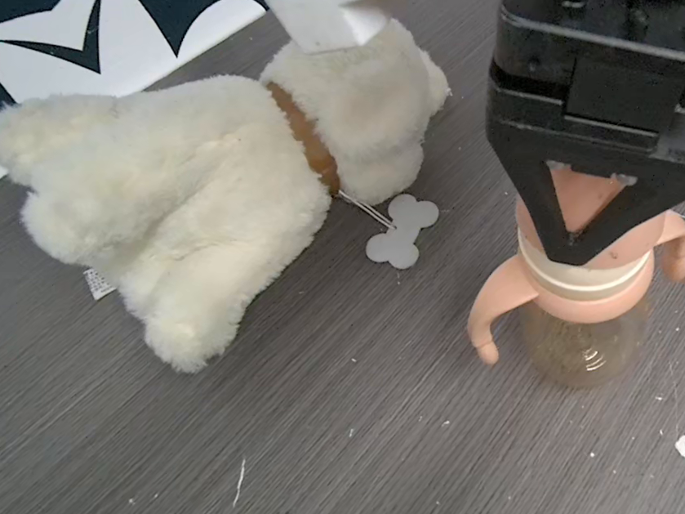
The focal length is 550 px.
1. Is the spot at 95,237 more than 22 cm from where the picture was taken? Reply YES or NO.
YES
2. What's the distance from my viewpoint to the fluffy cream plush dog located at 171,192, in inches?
12.8
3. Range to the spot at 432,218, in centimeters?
38.6
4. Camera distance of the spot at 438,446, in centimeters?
29.6
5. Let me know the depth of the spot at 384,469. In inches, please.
11.8
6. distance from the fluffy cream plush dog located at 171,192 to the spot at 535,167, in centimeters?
22.1
